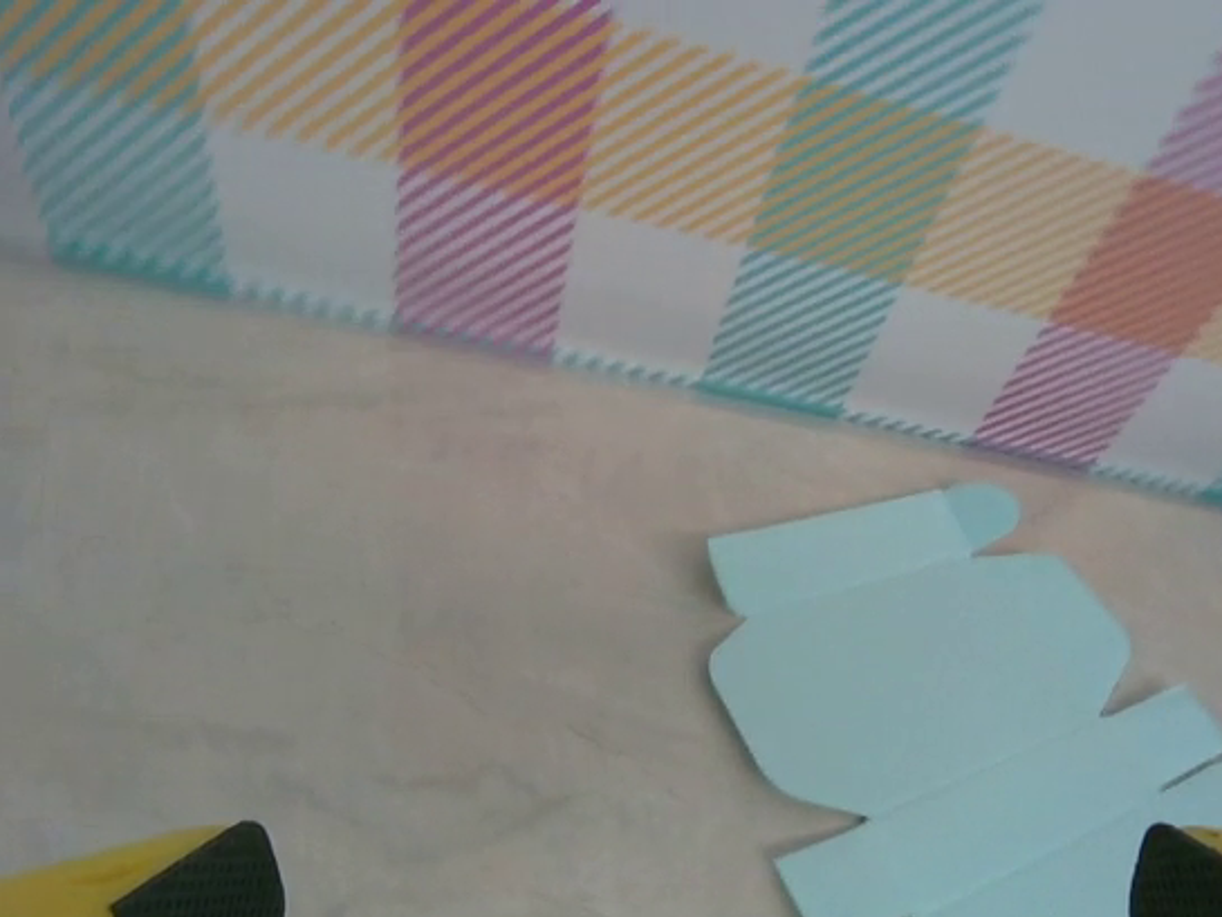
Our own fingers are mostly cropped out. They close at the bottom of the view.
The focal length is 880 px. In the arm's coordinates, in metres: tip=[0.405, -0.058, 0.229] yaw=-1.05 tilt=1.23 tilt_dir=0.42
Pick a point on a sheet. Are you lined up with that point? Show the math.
Sheet: at (956, 673)
Where the gripper would land if lowered straight down: below the picture
Offset right in the picture ≈ 0.181 m
Offset up in the picture ≈ 0.198 m
Picture right, in the arm's axes = (cos(yaw), sin(yaw)) = (cos(-1.05), sin(-1.05)) = (0.498, -0.867)
Picture up, in the arm's axes = (-sin(yaw), cos(yaw)) = (0.867, 0.498)
Move = offset right * picture right + offset up * picture up = 0.181 * (0.498, -0.867) + 0.198 * (0.867, 0.498) = (0.262, -0.058) m
Target = tip + move = (0.405, -0.058) + (0.262, -0.058) = (0.667, -0.116) m
Distance to move = sqrt(0.262^2 + (-0.058)^2) = 0.268 m
Lined up (within 0.02 m)? 0.268 >= 0.02, so no
